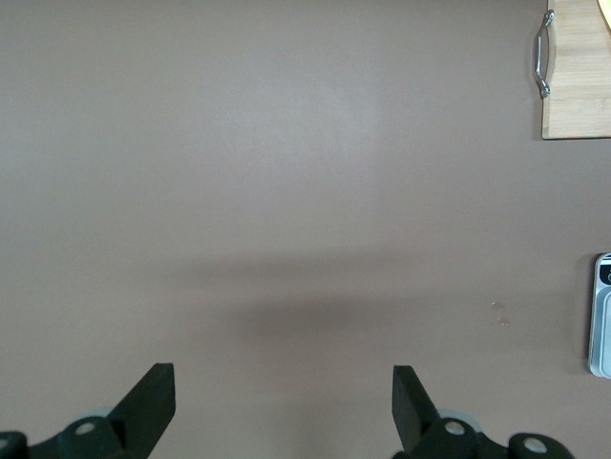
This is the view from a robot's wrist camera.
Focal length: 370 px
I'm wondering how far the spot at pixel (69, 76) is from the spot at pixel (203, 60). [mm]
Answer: Straight line: 195 mm.
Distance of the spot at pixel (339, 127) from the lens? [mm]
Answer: About 546 mm.
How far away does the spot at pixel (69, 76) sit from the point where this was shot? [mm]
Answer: The camera is 527 mm from the spot at pixel (69, 76).
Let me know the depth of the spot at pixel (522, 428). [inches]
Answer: Depth: 24.5 in.
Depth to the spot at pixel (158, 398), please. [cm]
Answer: Looks like 13.6 cm.
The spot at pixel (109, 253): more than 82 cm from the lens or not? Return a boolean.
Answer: False
